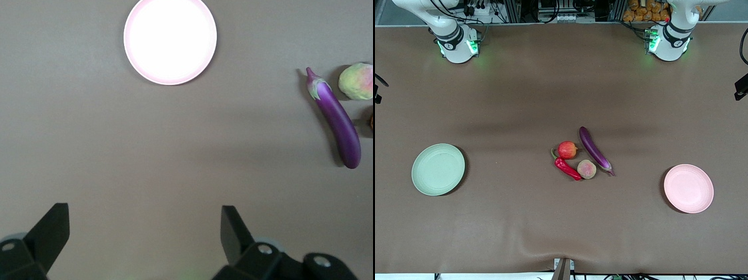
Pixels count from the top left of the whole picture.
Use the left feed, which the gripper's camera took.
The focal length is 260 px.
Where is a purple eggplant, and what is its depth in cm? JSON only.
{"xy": [336, 119], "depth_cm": 54.7}
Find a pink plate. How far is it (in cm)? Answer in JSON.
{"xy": [170, 36], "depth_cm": 56.6}
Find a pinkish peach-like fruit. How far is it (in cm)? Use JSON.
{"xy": [357, 82], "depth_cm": 51.8}
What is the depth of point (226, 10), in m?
0.558
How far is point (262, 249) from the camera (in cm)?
10.4
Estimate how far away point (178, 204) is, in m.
0.636
